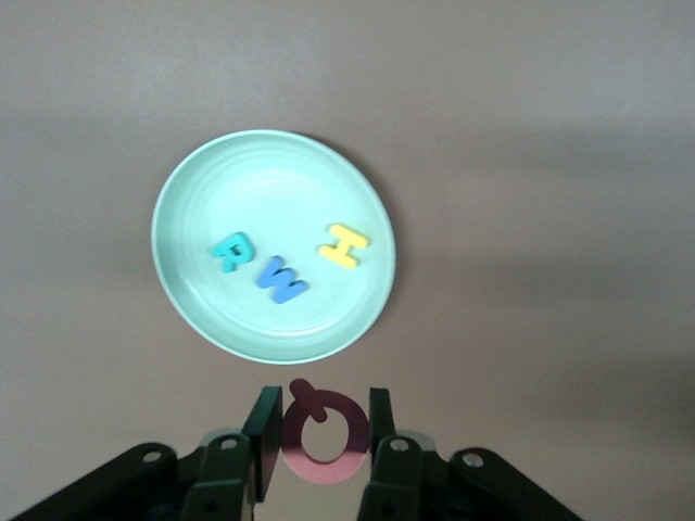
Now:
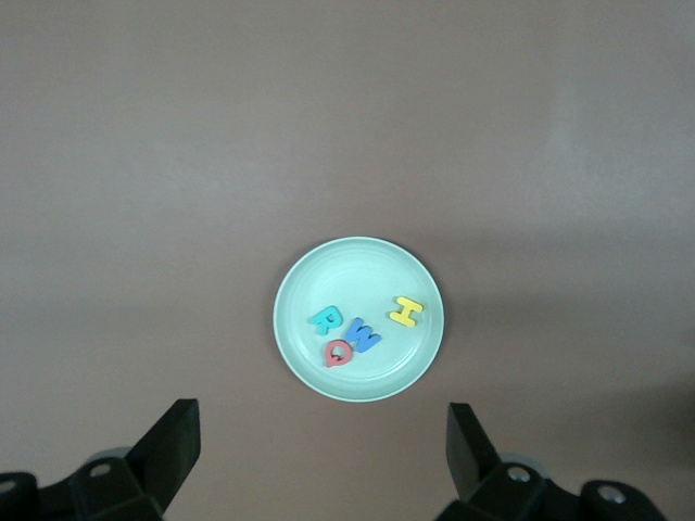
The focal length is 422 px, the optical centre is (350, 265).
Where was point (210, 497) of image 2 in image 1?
[111, 449]
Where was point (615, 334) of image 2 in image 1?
[651, 297]
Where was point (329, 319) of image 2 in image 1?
[236, 251]
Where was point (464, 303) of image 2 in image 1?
[431, 238]
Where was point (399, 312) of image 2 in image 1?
[333, 246]
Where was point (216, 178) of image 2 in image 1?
[56, 26]
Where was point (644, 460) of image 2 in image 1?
[657, 457]
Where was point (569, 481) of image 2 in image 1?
[552, 471]
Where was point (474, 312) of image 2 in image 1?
[444, 251]
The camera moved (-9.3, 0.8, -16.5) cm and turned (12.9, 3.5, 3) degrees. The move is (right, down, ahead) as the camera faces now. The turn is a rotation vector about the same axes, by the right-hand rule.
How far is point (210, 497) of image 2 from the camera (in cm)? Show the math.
Match in image 1: (111, 449)
Lens distortion: small
Without the rotation = (111, 449) rotated by (-12.9, -3.5, -3) degrees = (51, 604)
Disparity in x = 51 − 210 = -159 px
Pixels from centre = 51 − 350 = -299 px
Depth = (focal length × move right − pixels from centre × move ahead) / disparity = (422 × (-9.3) − (-299) × (-16.5)) / (-159) = (-3924.6 − 4933.5) / (-159) = -8858.1 / (-159) = 55.7 cm
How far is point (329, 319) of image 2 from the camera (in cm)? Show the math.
Match in image 1: (236, 251)
Lens distortion: small
Without the rotation = (236, 251) rotated by (-12.9, -3.5, -3) degrees = (207, 355)
Disparity in x = 207 − 329 = -122 px
Pixels from centre = 207 − 350 = -143 px
Depth = (focal length × move right − pixels from centre × move ahead) / disparity = (422 × (-9.3) − (-143) × (-16.5)) / (-122) = (-3924.6 − 2359.5) / (-122) = -6284.1 / (-122) = 51.5 cm
